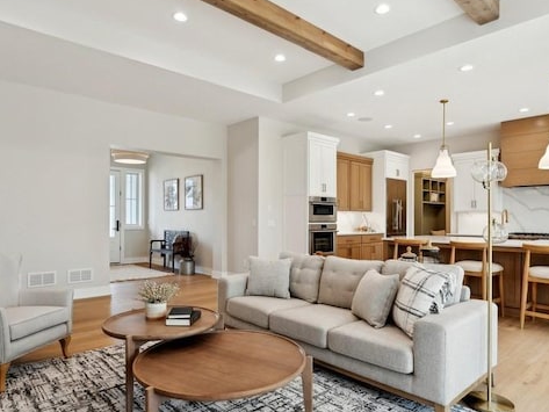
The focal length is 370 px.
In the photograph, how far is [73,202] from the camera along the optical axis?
540cm

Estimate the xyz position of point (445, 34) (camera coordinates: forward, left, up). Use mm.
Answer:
(3751, -1703, 1707)

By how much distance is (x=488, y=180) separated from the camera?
2.57 m

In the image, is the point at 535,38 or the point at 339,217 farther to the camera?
the point at 339,217

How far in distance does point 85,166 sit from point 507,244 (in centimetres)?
572

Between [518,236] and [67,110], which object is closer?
[67,110]

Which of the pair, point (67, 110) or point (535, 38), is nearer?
point (535, 38)

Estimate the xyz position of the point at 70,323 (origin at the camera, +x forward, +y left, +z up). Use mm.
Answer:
(3083, 1715, -988)

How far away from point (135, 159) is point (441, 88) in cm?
592

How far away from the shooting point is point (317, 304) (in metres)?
3.26

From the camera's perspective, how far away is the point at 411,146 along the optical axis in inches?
330

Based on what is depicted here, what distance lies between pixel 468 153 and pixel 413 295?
219 inches

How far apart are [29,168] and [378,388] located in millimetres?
5078

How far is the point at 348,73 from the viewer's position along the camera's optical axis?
4.67 meters

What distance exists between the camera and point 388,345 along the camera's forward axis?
2216 millimetres

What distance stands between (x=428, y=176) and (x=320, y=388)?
7037 mm

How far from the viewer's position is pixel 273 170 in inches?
260

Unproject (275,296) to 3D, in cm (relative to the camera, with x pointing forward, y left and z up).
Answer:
(347, -1, -86)

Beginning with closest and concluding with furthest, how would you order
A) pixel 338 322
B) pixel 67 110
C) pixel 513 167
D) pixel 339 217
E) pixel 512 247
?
1. pixel 338 322
2. pixel 512 247
3. pixel 67 110
4. pixel 513 167
5. pixel 339 217

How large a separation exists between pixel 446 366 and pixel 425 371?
0.39ft

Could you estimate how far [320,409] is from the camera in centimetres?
223

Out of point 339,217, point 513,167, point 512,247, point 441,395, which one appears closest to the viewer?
point 441,395

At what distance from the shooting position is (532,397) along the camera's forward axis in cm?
242
